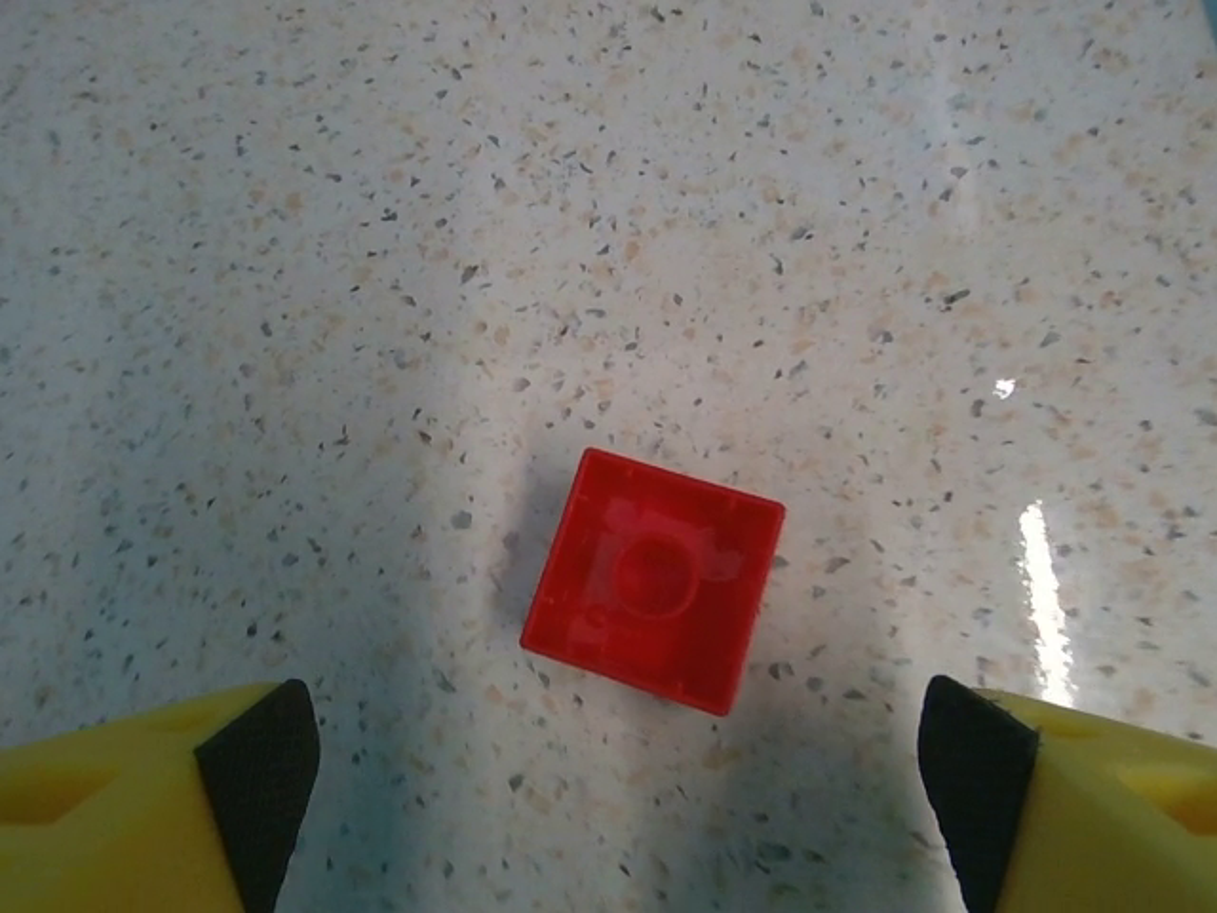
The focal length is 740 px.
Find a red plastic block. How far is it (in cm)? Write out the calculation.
Position in the image: (660, 556)
Opposite edges: (623, 682), (688, 477)
Apparent size = sqrt((688 - 623)^2 + (682 - 477)^2) = 215 px
Real size ≈ 3.1 cm
Distance from the camera = focal length * real size / apparent size = 740 * 3.1 / 215 = 10.7 cm
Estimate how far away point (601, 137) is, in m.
0.154
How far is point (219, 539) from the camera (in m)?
0.141
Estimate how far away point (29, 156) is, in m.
0.169
